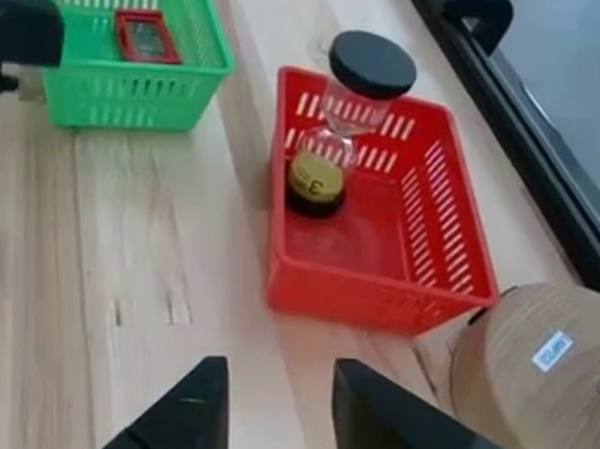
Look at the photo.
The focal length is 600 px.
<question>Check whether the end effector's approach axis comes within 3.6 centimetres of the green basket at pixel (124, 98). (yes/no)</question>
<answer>no</answer>
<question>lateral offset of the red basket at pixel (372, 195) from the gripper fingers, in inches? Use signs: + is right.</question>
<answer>3</answer>
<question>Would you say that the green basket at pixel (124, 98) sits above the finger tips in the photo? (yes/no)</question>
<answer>yes</answer>
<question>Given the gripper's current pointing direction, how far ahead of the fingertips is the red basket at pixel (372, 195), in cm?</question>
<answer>29</answer>
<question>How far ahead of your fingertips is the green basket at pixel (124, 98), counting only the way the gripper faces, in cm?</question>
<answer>27</answer>
